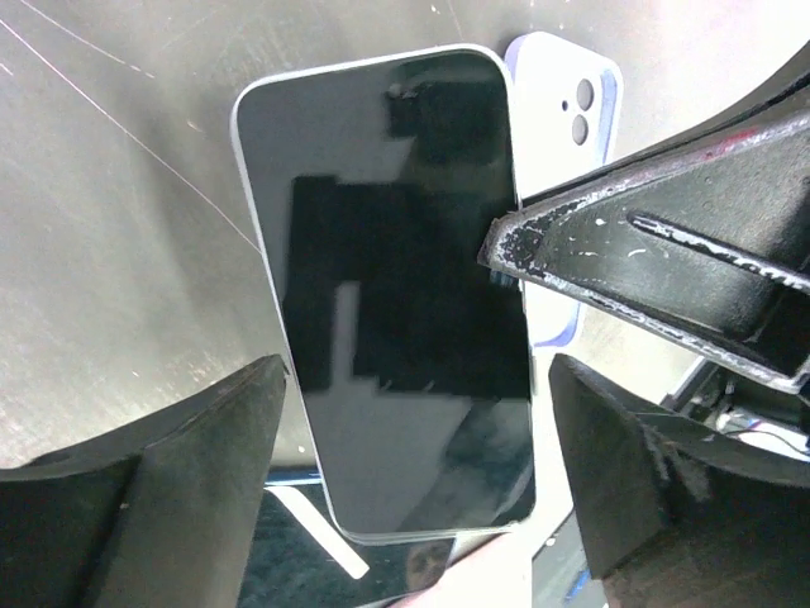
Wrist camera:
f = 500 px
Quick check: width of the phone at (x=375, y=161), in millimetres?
approx. 64 mm
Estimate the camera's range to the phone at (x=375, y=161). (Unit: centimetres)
approx. 12.3 cm
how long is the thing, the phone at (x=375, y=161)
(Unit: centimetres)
approx. 14.3 cm
